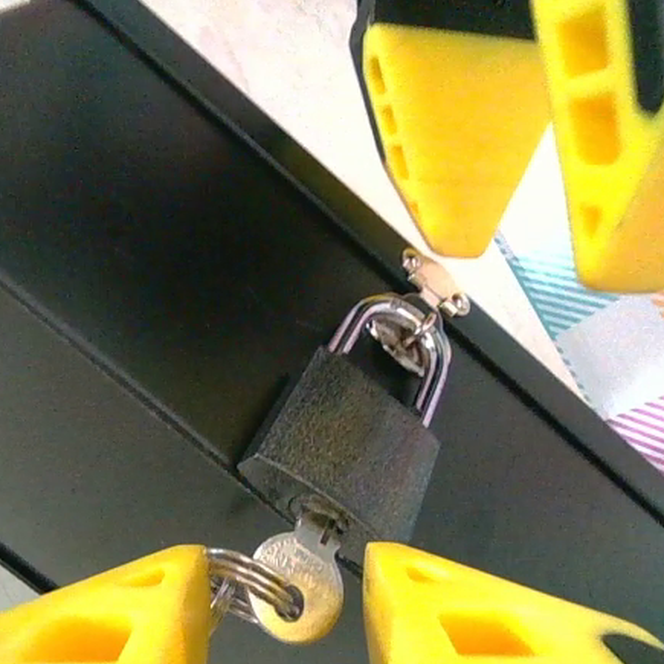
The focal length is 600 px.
If the key near 307,583 gets picked up only if it is not closer to the camera than the hasp near 434,280, does the key near 307,583 get picked up? Answer in JSON. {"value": "no"}
Which way should a virtual pan shift the view, right or left, so that the hasp near 434,280 drifts toward the centre? Answer in JSON. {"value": "right"}
If the camera were focused on the hasp near 434,280, would switching to the key near 307,583 mean focusing nearer? Answer in JSON. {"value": "yes"}
If a tool must reach the hasp near 434,280 from the side facing the key near 307,583, is that left or right, from the camera's view? Answer in JSON. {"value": "left"}
